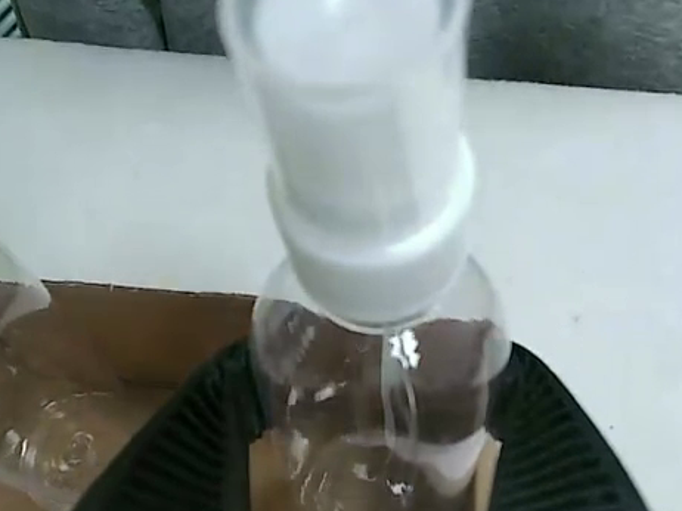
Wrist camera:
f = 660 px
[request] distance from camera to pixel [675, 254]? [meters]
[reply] Approx. 0.245 m.
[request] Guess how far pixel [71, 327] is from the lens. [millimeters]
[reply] Approx. 200 mm.
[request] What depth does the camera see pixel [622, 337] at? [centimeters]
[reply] Approx. 22.6 cm.
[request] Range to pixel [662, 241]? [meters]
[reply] Approx. 0.250 m.
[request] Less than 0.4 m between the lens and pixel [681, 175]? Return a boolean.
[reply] True
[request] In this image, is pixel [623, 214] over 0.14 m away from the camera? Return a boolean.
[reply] True
